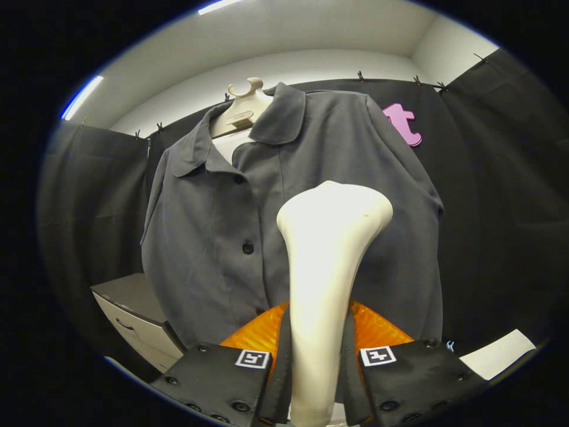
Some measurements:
The distance between the camera and the point at 200,145 comes out to two hundred sixty-seven millimetres.
The smooth cream plastic garment steamer seen at 328,267 sits one hundred twelve millimetres from the camera.
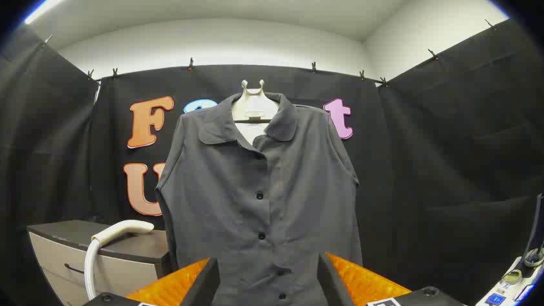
The distance between the camera and the dark grey sleeveless buttoned shirt seen at 259,210 comes out to four hundred twenty-seven millimetres.
The point at 123,234 sits four hundred sixty-seven millimetres from the camera.
